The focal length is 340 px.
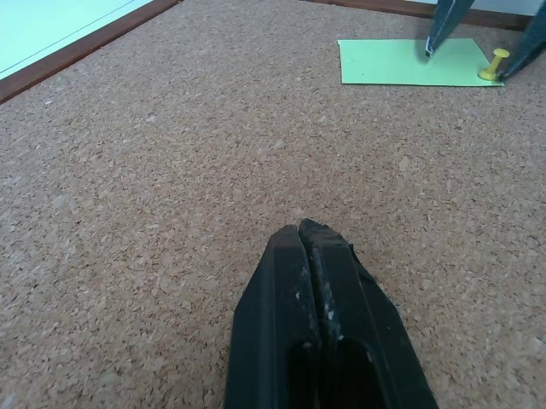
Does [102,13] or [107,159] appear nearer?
[107,159]

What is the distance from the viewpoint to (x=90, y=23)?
0.253 m

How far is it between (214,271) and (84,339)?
0.128ft

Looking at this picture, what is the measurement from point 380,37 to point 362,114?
0.081 metres

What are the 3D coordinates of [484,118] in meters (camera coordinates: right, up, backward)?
(0.092, 0.040, -0.144)

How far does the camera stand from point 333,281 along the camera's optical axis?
68mm

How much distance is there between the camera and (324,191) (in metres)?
0.120

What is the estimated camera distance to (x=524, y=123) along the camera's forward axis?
5.52 inches

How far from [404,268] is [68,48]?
0.744 ft

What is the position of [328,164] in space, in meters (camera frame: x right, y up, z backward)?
(0.021, 0.017, -0.129)

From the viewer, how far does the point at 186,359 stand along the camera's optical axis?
0.086m

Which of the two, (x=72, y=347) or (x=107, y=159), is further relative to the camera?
(x=107, y=159)

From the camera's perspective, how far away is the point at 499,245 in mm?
103

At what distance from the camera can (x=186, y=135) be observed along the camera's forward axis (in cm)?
14.4

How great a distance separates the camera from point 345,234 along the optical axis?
0.354 feet

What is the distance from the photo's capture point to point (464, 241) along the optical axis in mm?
104

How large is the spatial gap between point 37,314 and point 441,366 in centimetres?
11.0

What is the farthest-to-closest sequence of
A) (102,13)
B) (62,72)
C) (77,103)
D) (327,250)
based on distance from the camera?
(102,13)
(62,72)
(77,103)
(327,250)

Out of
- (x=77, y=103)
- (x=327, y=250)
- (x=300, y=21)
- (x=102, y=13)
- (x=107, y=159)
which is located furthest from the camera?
(x=102, y=13)

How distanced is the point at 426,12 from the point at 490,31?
0.041m

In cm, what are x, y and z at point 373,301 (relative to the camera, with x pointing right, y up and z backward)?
(2.1, -2.0, -7.1)

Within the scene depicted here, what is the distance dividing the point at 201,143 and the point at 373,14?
16.2 cm
